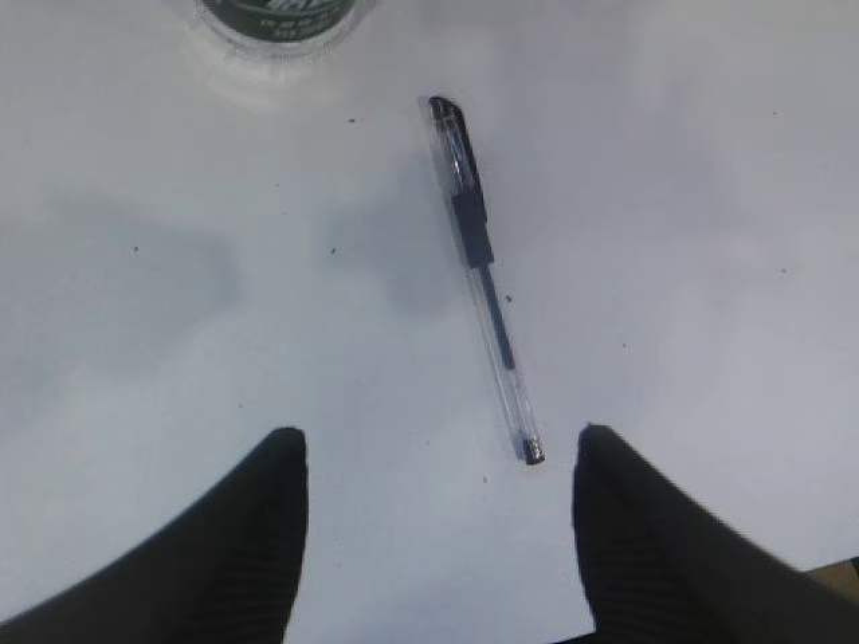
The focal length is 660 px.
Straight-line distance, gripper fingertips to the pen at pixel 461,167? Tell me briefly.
The straight-line distance between the gripper tips and the pen at pixel 461,167 is 16.6 cm.

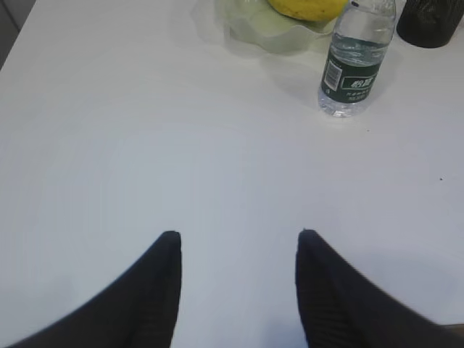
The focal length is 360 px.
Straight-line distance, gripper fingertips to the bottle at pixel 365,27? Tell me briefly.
The straight-line distance between the gripper tips and the bottle at pixel 365,27 is 31.3 cm.

